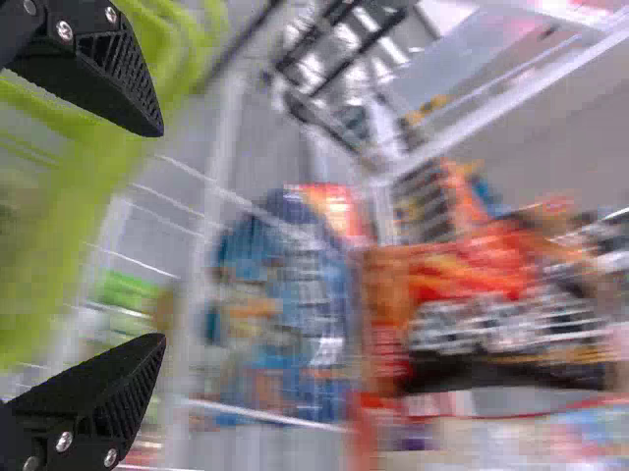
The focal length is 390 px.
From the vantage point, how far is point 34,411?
0.100 m

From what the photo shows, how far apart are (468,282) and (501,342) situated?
0.175 ft

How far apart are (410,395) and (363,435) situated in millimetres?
71

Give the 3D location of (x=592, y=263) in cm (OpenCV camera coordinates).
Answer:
(21.8, 2.4, 30.6)

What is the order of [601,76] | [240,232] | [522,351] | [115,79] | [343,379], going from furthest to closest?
[601,76]
[240,232]
[343,379]
[522,351]
[115,79]

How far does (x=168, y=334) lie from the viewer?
1.524ft

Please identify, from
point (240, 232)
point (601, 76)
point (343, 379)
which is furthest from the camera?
point (601, 76)

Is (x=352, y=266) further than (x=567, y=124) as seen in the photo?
No

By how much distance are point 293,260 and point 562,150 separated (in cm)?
187.6

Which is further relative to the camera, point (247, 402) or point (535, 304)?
point (247, 402)

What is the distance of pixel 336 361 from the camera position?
1.253 ft

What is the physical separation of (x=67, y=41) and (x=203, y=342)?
0.388 metres

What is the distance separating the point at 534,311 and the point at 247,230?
323 millimetres

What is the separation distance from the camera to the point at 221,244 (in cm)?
50.5

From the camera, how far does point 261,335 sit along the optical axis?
413 mm

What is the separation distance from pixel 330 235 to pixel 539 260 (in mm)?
215

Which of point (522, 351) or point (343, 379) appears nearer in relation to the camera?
point (522, 351)

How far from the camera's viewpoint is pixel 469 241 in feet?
1.103

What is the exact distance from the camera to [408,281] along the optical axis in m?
0.344

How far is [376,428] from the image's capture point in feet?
0.879

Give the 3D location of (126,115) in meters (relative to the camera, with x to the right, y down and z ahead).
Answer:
(-0.064, -0.039, 0.128)

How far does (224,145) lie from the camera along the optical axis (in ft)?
1.109

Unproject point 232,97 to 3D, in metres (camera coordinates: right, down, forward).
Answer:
(-0.087, -0.138, 0.390)
